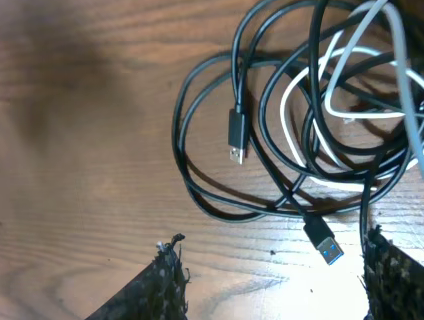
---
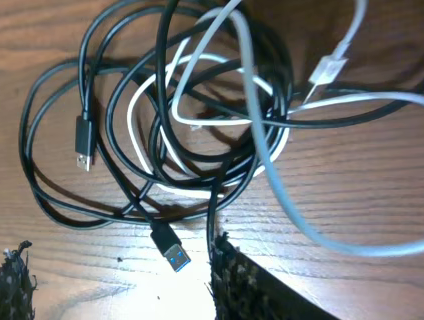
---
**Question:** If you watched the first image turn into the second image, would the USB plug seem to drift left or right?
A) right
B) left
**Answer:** B) left

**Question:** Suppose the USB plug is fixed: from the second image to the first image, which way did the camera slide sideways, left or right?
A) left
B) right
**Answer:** A) left

